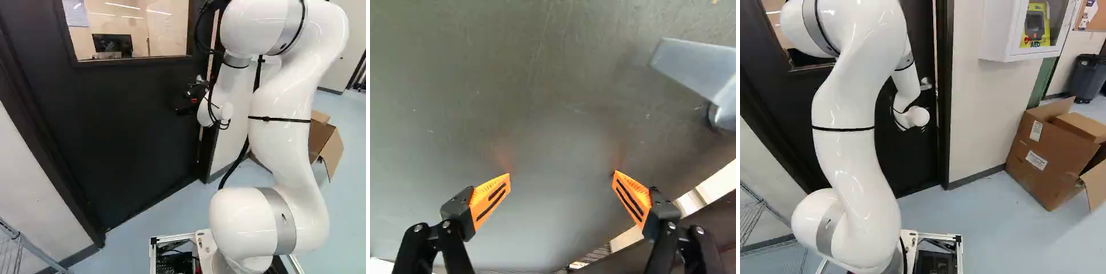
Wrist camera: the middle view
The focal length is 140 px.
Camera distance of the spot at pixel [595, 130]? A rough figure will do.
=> About 14 centimeters.
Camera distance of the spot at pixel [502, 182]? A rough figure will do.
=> About 16 centimeters.
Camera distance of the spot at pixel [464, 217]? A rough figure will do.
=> About 11 centimeters.
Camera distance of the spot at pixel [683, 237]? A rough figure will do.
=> About 10 centimeters.
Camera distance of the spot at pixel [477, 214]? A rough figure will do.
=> About 12 centimeters.
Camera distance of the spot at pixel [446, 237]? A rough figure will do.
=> About 9 centimeters.
